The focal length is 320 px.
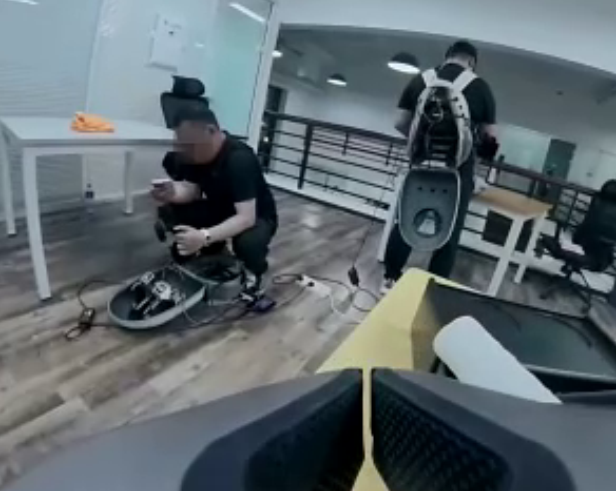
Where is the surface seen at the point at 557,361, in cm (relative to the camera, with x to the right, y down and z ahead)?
(21.5, 10.8, 22.2)

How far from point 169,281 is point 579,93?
5131 mm

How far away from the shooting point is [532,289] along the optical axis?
2.093m

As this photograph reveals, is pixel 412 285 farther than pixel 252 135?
No

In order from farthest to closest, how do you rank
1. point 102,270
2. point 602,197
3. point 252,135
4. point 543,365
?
1. point 252,135
2. point 602,197
3. point 102,270
4. point 543,365

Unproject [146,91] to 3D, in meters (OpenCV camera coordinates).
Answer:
(-1.395, -1.259, 2.454)

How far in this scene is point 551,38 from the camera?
6.338ft

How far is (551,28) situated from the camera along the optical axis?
190.4 centimetres

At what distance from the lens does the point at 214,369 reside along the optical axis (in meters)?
1.148

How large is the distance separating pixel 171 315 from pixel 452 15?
322.8 centimetres

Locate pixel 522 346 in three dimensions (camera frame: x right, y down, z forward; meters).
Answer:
(0.188, 0.095, 0.241)

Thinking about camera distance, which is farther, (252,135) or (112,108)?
(252,135)

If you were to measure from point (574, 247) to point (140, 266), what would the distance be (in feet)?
9.752

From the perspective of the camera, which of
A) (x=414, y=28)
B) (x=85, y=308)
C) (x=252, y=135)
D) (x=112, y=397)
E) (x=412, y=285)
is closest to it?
(x=412, y=285)

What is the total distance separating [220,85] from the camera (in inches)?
121.35

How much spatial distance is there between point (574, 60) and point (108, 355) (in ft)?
12.052

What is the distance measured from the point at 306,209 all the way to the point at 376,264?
48.89 inches

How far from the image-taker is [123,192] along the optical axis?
259.9cm

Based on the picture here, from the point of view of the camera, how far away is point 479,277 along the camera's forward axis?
2257mm

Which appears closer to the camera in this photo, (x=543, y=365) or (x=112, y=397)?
(x=543, y=365)

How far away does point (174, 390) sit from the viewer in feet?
3.371

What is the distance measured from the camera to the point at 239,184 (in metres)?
1.365

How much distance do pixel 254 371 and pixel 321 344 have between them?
331 millimetres
